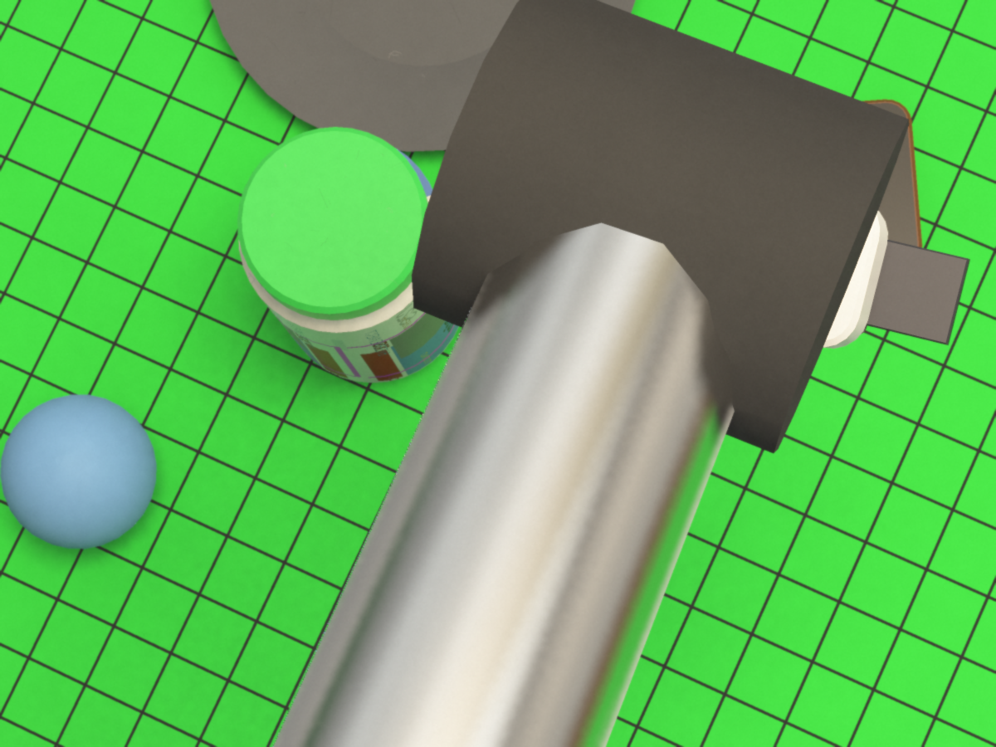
Of the spot at <774, 429> and the jar at <342, 252>, the one nearer the lens is the spot at <774, 429>.
Between the spot at <482, 658> and the ball at <78, 471>, the one that comes first in depth is the spot at <482, 658>.
The spot at <561, 157> has a depth from the camera of 46.1 centimetres.
A string stretched from the spot at <774, 429> to the jar at <342, 252> would measure 41.7 centimetres.
The Euclidean distance from the spot at <956, 249> to the ball at <78, 471> measures 34.9 centimetres.
Out of the spot at <374, 243> and the spot at <165, 163>, the one further from the camera is the spot at <165, 163>.
The distance between the lens and the spot at <956, 249> is 98.2 centimetres.
Relative to the camera, the spot at <427, 396> sits at a depth of 98.8 centimetres.
